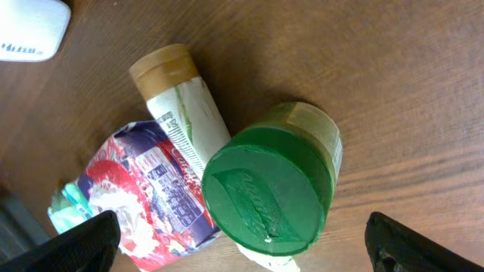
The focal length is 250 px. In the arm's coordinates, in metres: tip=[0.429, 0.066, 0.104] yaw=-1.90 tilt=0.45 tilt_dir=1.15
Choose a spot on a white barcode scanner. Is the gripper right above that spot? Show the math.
White barcode scanner: at (34, 19)
Spot straight below the gripper: (264, 189)
Error right in the image ~ -0.252 m
Error up in the image ~ 0.081 m
Image right, in the arm's axes = (cos(yaw), sin(yaw)) = (cos(-1.90), sin(-1.90)) = (-0.323, -0.946)
Image up, in the arm's axes = (-sin(yaw), cos(yaw)) = (0.946, -0.323)
Move = error right * image right + error up * image up = -0.252 * (-0.323, -0.946) + 0.081 * (0.946, -0.323) = (0.158, 0.212) m
Goal = tip + move = (0.429, 0.066) + (0.158, 0.212) = (0.587, 0.278) m
Length of the move = sqrt(0.158**2 + 0.212**2) = 0.264 m
Lined up (within 0.02 m)? 0.264 >= 0.02, so no
